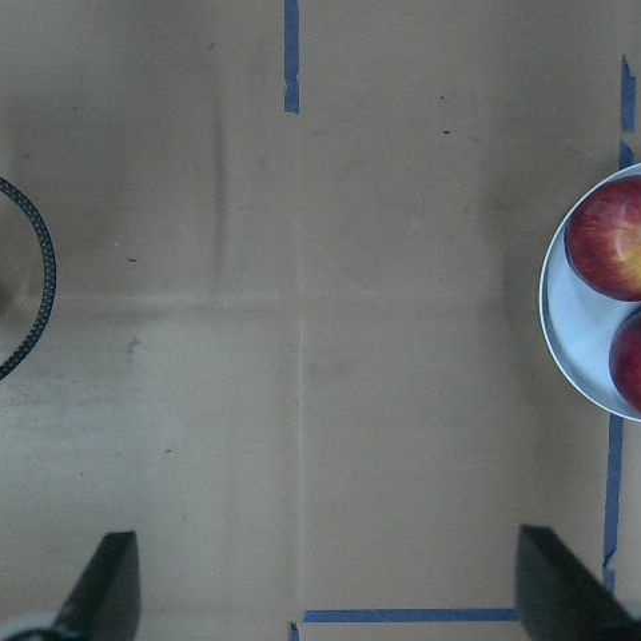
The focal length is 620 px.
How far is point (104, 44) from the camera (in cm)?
42.6
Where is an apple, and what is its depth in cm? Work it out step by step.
Pixel: (636, 233)
Edges: (633, 175), (633, 299)
Size in the image = 299 − 175 = 124 px
Real size ≈ 7.6 cm
Depth = focal length × real size / size in the image = 620 × 7.6 / 124 = 38.0 cm
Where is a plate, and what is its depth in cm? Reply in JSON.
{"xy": [582, 319], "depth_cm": 43.2}
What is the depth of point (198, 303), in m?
0.443
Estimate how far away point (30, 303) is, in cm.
44.4
